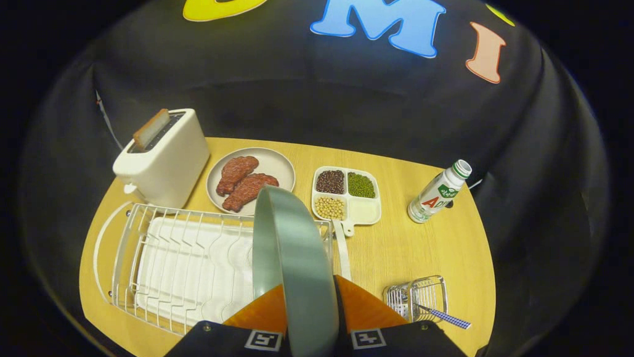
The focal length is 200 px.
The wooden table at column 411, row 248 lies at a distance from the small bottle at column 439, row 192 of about fifteen centimetres.
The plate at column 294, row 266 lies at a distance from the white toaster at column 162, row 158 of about thirty-four centimetres.
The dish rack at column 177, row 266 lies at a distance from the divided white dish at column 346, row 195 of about thirty-nine centimetres.
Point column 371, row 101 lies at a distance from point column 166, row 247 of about sixty-five centimetres.
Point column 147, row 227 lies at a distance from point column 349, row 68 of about sixty-five centimetres.
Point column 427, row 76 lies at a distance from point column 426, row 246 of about fifty-three centimetres.
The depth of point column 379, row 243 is thirty-eight centimetres.
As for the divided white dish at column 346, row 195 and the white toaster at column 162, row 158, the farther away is the divided white dish.
